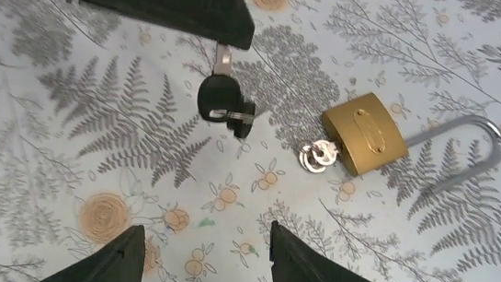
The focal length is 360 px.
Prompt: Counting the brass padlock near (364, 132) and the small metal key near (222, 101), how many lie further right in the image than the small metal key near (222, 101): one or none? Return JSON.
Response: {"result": "one"}

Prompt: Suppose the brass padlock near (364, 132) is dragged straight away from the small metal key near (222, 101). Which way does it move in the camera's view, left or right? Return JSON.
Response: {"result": "right"}

